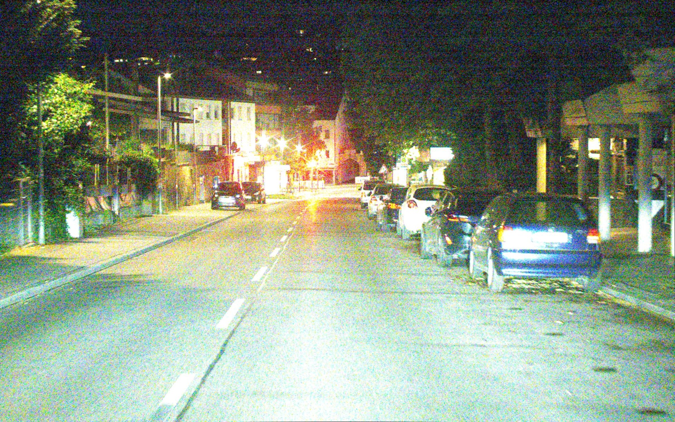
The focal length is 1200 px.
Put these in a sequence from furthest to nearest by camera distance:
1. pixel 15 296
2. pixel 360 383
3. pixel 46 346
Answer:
1. pixel 15 296
2. pixel 46 346
3. pixel 360 383

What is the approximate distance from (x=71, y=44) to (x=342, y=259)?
6808 millimetres

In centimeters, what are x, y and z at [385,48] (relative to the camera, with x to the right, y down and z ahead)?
(147, -465, 3566)

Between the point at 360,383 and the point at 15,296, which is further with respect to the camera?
the point at 15,296

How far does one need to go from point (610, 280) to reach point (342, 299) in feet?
13.5

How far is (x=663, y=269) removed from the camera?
19.3 m

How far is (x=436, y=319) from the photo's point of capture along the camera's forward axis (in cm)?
1326

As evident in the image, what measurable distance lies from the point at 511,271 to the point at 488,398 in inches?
335

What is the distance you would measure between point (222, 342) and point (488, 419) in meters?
4.09

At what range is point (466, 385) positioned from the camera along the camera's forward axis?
9072mm

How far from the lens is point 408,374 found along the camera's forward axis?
31.4 ft

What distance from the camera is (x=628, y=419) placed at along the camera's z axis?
25.6 feet

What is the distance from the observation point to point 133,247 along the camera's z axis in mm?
26925

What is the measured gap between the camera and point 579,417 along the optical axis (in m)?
7.81

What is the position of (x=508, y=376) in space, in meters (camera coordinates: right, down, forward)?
(1.37, 1.33, 9.51)

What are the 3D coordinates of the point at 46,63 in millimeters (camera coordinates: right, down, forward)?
(-5502, -2701, 22920)

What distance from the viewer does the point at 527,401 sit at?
8420mm

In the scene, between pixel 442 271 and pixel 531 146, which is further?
pixel 531 146

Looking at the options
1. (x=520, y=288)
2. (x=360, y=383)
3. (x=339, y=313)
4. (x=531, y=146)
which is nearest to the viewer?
(x=360, y=383)

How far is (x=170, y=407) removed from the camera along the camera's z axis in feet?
26.7

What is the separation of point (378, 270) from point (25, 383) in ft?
38.1

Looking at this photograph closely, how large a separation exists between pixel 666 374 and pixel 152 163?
41299 mm

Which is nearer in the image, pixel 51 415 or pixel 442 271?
pixel 51 415
